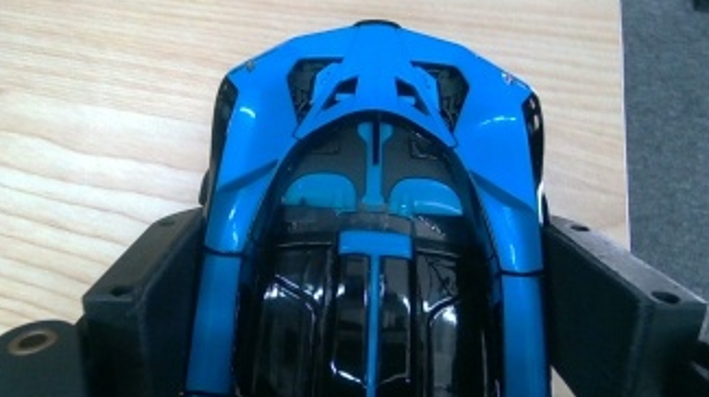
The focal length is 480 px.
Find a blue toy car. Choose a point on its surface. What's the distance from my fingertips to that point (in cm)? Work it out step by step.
Where the fingertips would meet: at (355, 247), depth ~ 11.2 cm
Blue toy car: at (367, 367), depth ~ 7.0 cm
Forward = object depth - fingertip depth = 7.0 - 11.2 = -4.2 cm
Right of the fingertips ~ -0.1 cm
Down from the fingertips ~ 1.5 cm
Total distance = sqrt(forward**2 + right**2 + down**2) = sqrt((-4.2)**2 + (-0.1)**2 + 1.5**2) = 4.5 cm
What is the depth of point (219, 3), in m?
0.19
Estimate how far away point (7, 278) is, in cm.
14.9
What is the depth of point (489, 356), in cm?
7.3
